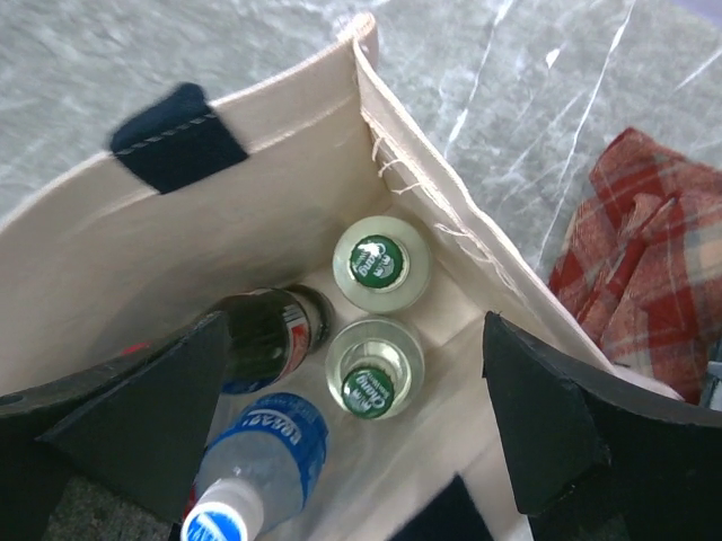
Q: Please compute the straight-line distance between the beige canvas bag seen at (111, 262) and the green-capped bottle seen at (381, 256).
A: ~4.9 in
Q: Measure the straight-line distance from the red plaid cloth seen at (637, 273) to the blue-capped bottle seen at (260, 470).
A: ~12.1 in
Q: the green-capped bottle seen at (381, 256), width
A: ~2.3 in
